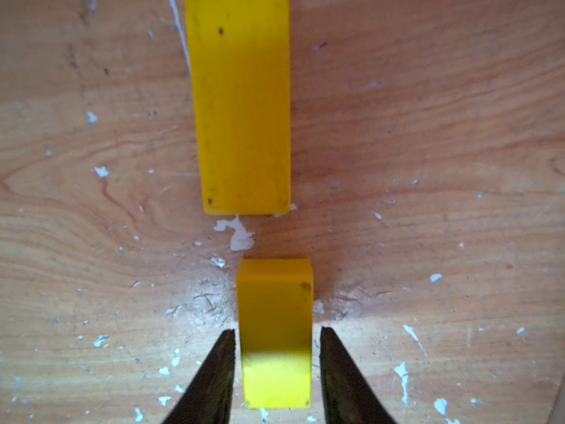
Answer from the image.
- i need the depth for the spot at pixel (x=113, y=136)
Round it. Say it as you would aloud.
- nine centimetres
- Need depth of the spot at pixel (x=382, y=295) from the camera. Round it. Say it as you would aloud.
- ten centimetres
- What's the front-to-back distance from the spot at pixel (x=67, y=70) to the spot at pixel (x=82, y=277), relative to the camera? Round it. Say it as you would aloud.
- two centimetres
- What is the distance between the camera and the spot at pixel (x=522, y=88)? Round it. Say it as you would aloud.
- eight centimetres
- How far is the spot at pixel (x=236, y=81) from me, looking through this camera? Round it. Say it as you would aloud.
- seven centimetres
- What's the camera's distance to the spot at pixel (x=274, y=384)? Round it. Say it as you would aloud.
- nine centimetres
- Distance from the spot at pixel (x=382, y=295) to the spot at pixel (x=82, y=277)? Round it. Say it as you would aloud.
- thirteen centimetres
